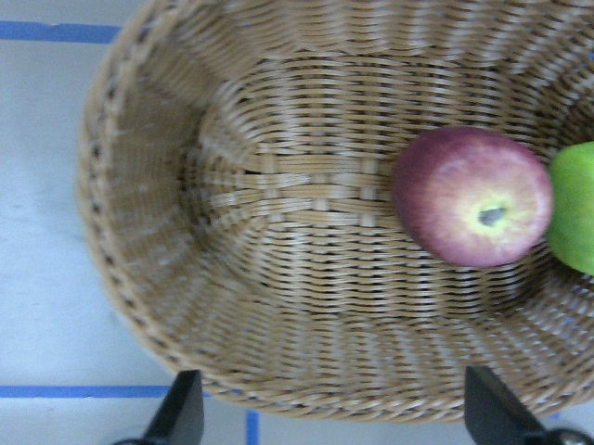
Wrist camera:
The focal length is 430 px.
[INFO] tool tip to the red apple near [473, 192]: 11 centimeters
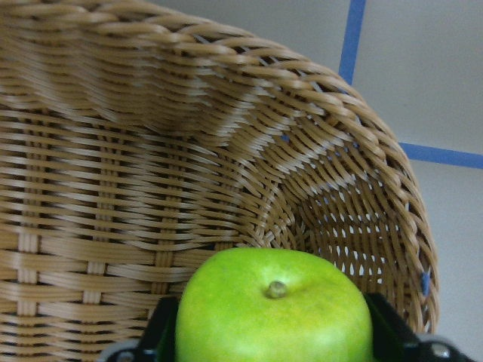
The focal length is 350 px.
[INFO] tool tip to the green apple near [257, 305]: 4 centimeters
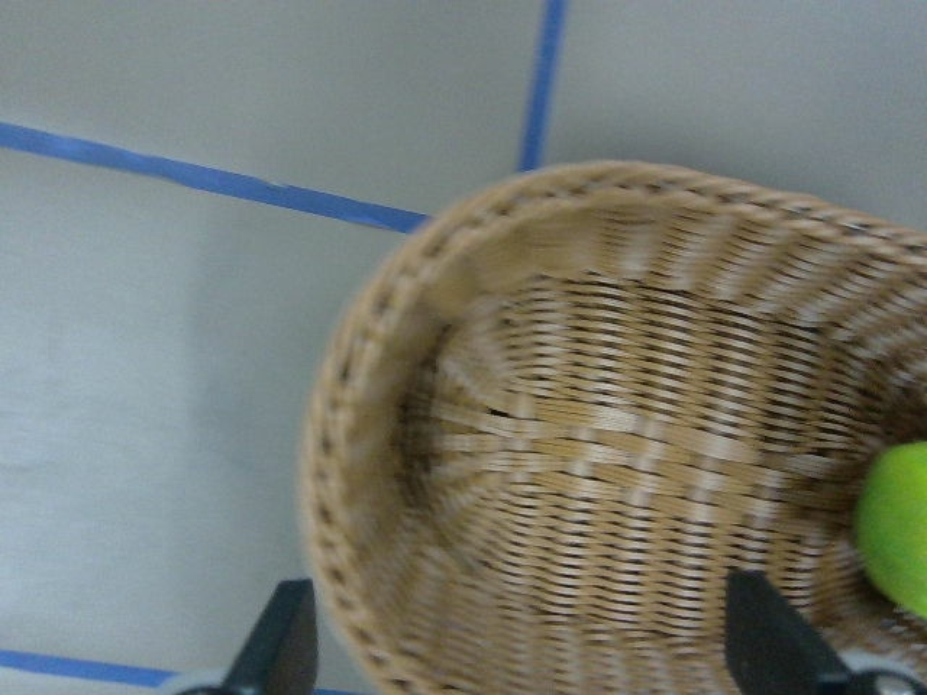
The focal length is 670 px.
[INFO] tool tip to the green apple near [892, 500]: 22 centimeters
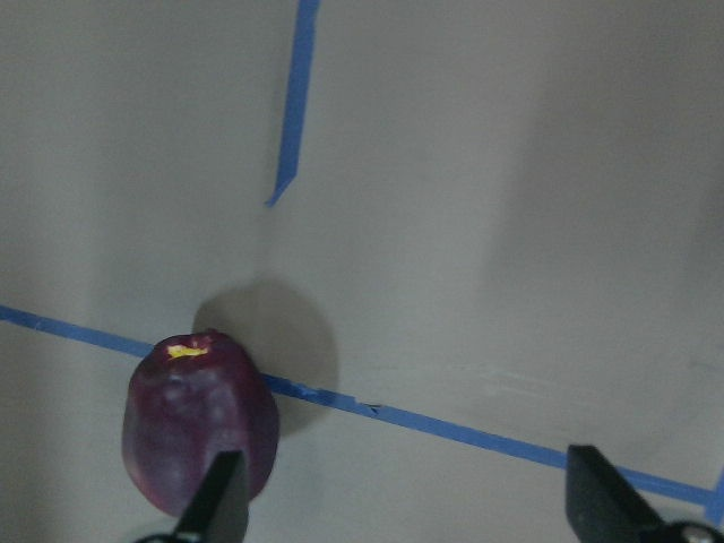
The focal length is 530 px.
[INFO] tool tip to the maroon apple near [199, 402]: 13 centimeters
